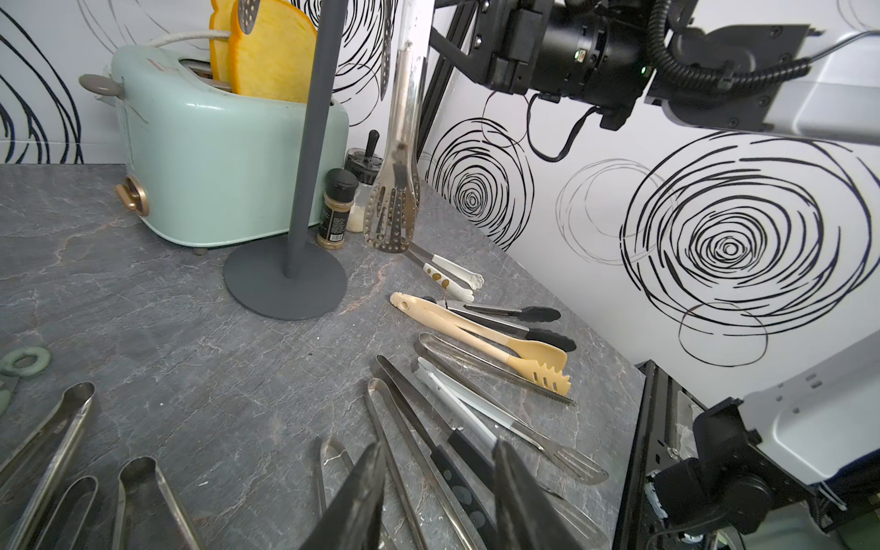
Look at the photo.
**Question:** If a vertical line through the gripper splits the frame and I delete the piece holding the mint-green toaster, is it the left or right piece that gets deleted?
**Answer:** left

**Question:** The mint-green toaster sits toward which compass direction, east or west, if this photo was taken with the camera level and looking south?
**Answer:** east

